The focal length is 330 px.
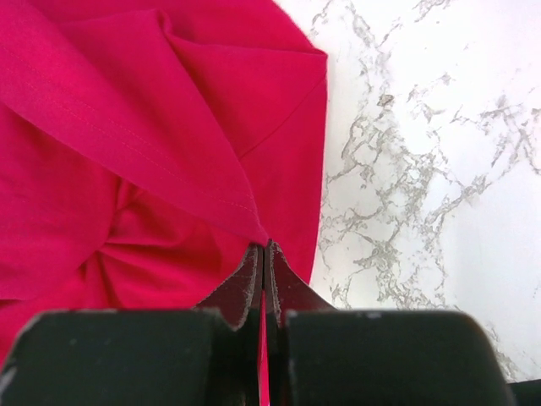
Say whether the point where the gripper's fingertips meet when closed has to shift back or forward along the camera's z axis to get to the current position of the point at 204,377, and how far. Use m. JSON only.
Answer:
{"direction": "back", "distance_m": 0.117}

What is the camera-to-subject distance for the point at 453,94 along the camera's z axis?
243mm

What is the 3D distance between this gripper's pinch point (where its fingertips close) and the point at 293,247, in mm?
80

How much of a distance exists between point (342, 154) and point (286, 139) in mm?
45

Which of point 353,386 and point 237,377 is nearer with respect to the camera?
point 353,386

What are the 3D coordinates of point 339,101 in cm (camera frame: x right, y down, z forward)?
(5.0, -7.3, 23.4)

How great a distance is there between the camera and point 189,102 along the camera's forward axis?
190 mm

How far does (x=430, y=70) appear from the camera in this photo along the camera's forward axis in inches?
9.45

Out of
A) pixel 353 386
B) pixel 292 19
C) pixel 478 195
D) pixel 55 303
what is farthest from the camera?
pixel 478 195

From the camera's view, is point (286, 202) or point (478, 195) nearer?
point (286, 202)

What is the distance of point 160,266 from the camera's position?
20.8cm

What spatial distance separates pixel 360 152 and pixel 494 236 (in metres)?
0.13

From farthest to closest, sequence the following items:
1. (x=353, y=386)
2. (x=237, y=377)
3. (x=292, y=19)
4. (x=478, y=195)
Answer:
(x=478, y=195), (x=292, y=19), (x=237, y=377), (x=353, y=386)

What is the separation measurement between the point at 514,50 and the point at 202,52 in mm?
231

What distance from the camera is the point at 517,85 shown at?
248 mm

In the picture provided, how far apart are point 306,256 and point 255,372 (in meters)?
0.17

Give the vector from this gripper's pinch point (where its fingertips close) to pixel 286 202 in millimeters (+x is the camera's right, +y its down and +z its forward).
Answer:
(14, -22, 75)

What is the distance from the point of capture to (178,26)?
212 millimetres

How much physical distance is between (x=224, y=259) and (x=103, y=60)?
13.8cm

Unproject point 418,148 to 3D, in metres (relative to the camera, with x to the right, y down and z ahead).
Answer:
(0.110, -0.041, 0.242)

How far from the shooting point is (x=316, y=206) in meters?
0.23

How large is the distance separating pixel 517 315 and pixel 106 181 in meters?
0.32

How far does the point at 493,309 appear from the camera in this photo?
0.26 m

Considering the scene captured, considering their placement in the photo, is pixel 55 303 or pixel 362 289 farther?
pixel 362 289

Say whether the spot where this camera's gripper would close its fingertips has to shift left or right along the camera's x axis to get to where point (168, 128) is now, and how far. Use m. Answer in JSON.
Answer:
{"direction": "left", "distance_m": 0.054}

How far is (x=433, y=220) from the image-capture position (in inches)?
9.69

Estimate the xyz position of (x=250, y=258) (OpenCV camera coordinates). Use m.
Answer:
(-0.007, 0.020, 0.121)
